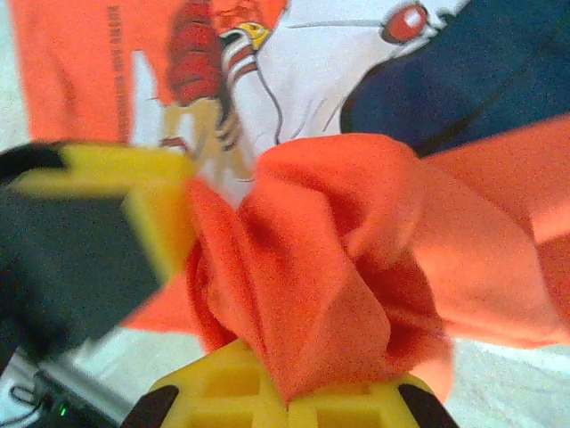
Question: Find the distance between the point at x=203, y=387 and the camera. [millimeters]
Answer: 64 millimeters.

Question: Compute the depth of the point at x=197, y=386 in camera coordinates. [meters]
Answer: 0.063 meters.

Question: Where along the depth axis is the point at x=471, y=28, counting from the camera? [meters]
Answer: 0.148 meters.

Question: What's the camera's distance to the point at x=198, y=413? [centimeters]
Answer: 5.7 centimeters.

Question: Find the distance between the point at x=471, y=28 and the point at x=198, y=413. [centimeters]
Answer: 17.3 centimeters.

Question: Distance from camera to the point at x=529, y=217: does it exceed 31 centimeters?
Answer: No.

